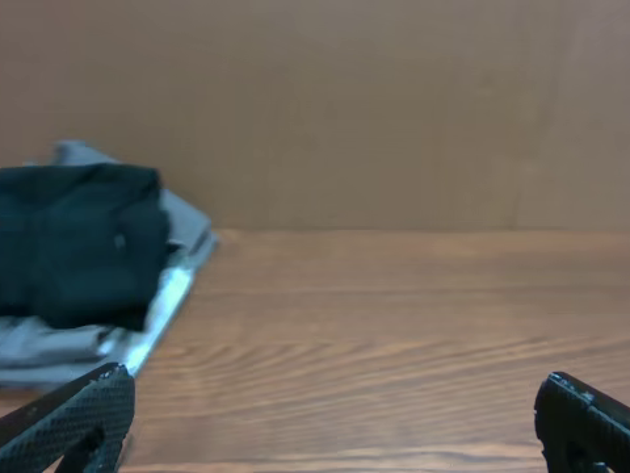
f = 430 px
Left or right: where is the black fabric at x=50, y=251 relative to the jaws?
left
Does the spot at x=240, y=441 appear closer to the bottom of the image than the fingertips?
yes
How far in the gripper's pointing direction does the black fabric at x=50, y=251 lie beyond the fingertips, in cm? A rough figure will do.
26 centimeters
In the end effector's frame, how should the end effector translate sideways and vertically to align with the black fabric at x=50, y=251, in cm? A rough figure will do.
left 25 centimeters / down 10 centimeters
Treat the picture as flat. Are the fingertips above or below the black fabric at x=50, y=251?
below
